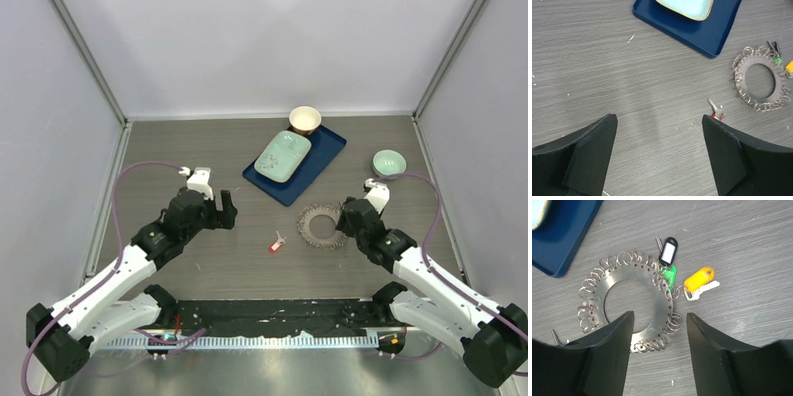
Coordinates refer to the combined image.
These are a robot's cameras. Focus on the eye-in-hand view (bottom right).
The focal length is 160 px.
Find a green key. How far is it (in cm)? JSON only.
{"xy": [669, 275], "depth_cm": 24.0}
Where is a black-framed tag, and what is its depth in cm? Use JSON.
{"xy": [668, 251], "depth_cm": 23.5}
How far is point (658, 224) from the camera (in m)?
0.248
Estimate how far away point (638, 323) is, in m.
0.246
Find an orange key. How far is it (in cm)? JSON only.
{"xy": [698, 281], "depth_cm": 22.9}
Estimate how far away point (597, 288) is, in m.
0.260
